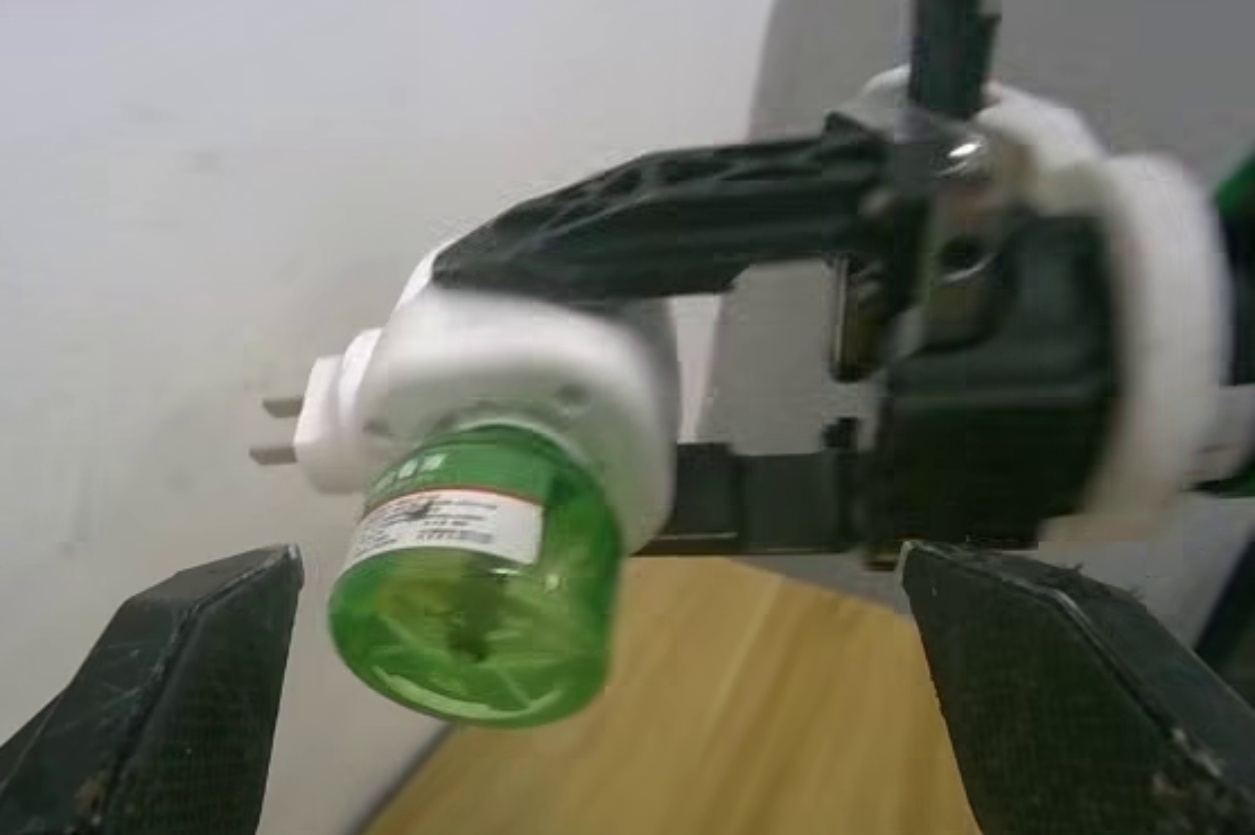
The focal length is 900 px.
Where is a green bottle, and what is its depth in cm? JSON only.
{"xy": [414, 608], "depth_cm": 11.7}
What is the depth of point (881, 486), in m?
0.140
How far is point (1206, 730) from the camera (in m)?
0.062
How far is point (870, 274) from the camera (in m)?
0.133
